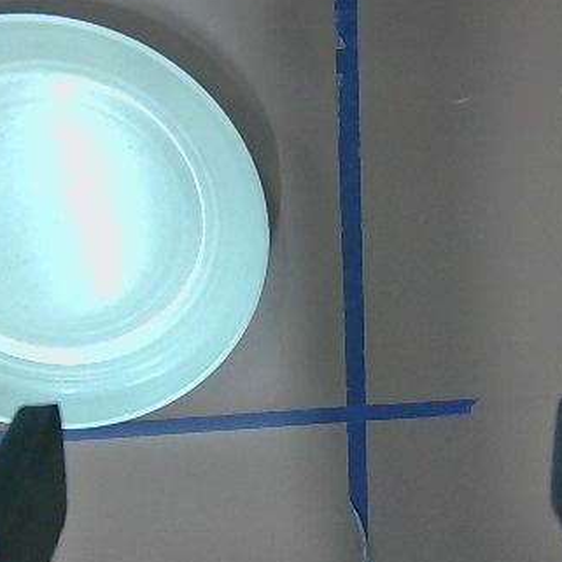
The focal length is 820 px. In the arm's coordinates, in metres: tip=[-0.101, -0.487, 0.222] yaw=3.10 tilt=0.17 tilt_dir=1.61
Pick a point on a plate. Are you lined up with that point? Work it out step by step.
Plate: at (46, 228)
Spot straight below the gripper: (276, 127)
Error right in the picture ≈ -0.107 m
Error up in the picture ≈ -0.044 m
Picture right, in the arm's axes = (cos(yaw), sin(yaw)) = (cos(3.10), sin(3.10)) = (-0.999, 0.042)
Picture up, in the arm's axes = (-sin(yaw), cos(yaw)) = (-0.042, -0.999)
Move = error right × picture right + error up × picture up = -0.107 × (-0.999, 0.042) + (-0.044) × (-0.042, -0.999) = (0.109, 0.039) m
Target = tip + move = (-0.101, -0.487) + (0.109, 0.039) = (0.008, -0.448) m
Distance to move = √(0.109² + 0.039²) = 0.116 m
Lined up (within 0.02 m)? 0.116 ≥ 0.02, so no
